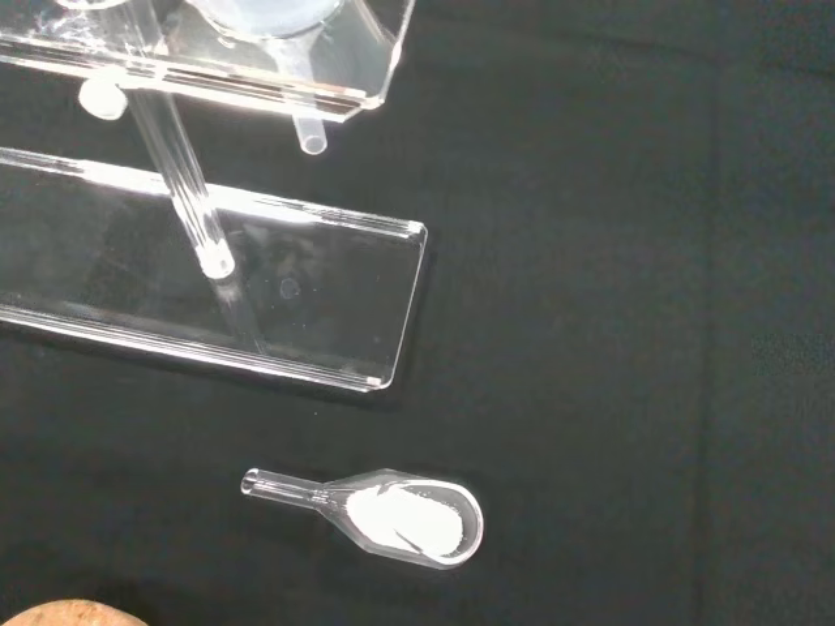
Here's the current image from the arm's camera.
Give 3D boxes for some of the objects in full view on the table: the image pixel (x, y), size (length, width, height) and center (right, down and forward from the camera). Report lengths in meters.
1. glass weighing funnel: [393, 514], [0.106, 0.033, 0.016], [-0.025, 0.085, 0.347] m

